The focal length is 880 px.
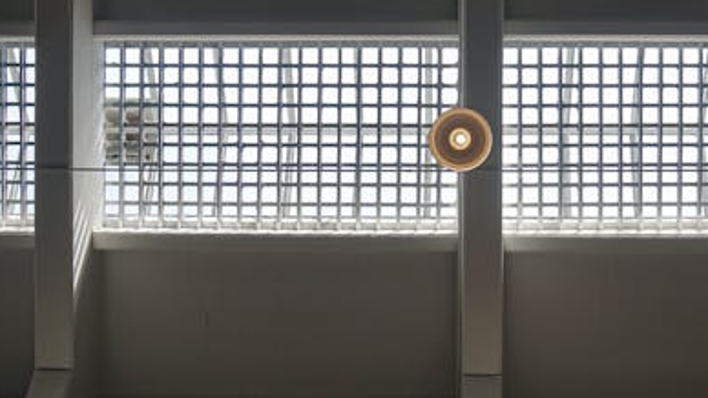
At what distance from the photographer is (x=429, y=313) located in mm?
12738

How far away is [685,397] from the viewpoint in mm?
12372

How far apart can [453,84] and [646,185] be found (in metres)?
3.18

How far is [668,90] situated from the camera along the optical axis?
12259mm

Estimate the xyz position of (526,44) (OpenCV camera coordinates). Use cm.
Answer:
(246, -220, 1224)

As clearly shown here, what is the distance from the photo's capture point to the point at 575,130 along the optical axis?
12.4m

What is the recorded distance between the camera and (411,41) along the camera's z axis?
12355 mm

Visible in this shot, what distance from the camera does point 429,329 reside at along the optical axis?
12769 mm

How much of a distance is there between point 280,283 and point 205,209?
158cm

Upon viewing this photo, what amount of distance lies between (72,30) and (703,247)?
8.95 meters

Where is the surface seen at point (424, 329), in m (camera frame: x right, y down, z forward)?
(1.03, 1.88, 12.78)

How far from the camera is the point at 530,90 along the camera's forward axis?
12.4 m

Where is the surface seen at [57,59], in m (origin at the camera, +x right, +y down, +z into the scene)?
(-3.78, -1.81, 11.71)

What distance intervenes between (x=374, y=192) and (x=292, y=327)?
227cm

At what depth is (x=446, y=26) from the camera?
1196 centimetres

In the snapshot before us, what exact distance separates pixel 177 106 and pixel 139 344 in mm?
3478

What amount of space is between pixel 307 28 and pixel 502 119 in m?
3.09

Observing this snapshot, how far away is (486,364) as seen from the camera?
1141 centimetres
